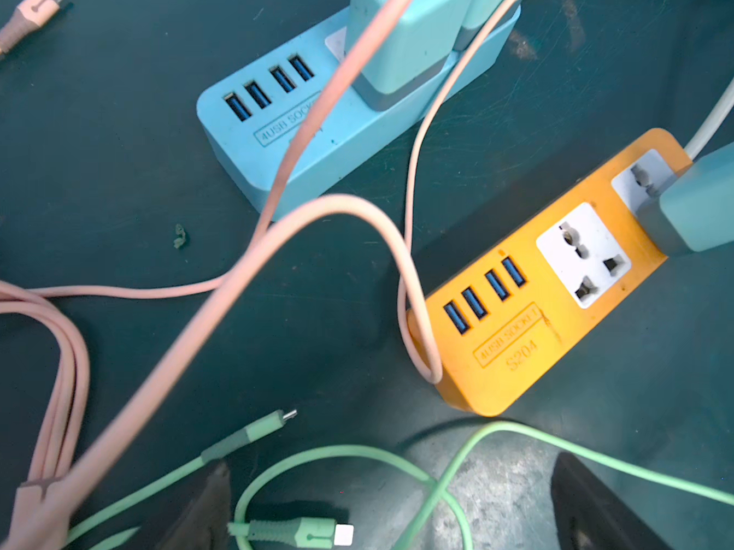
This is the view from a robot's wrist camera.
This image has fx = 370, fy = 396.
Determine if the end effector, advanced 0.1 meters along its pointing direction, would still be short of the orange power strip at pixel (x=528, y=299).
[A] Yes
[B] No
[B]

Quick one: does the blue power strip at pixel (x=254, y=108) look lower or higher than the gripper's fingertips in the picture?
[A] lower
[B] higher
[B]

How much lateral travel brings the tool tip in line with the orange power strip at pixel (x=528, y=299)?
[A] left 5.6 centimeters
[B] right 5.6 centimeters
[B]

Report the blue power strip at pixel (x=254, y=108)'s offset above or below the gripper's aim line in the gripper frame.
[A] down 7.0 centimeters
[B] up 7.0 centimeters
[B]

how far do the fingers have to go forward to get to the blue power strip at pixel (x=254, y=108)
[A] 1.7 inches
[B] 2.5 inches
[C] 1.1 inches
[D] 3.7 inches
[D]

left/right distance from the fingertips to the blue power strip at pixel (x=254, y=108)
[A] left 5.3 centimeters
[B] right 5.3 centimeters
[A]

